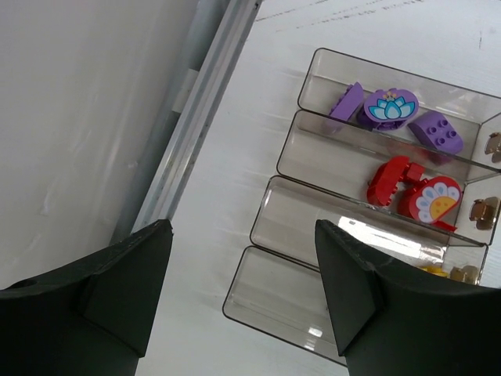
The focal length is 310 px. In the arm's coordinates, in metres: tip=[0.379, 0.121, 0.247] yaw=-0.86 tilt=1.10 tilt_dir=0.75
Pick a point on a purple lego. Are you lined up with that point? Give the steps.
Purple lego: pixel (432, 128)
Spot straight below the gripper: (260, 244)
Gap right in the picture ≈ 0.208 m
Gap up in the picture ≈ 0.133 m
Picture right, in the arm's axes = (cos(yaw), sin(yaw)) = (cos(-0.86), sin(-0.86)) = (0.652, -0.758)
Picture up, in the arm's axes = (-sin(yaw), cos(yaw)) = (0.758, 0.652)
Move = gap right × picture right + gap up × picture up = 0.208 × (0.652, -0.758) + 0.133 × (0.758, 0.652) = (0.236, -0.071) m
Goal = tip + move = (0.379, 0.121) + (0.236, -0.071) = (0.615, 0.050) m
Distance to move = √(0.236² + (-0.071)²) = 0.246 m
Lined up (within 0.02 m)? 0.246 ≥ 0.02, so no
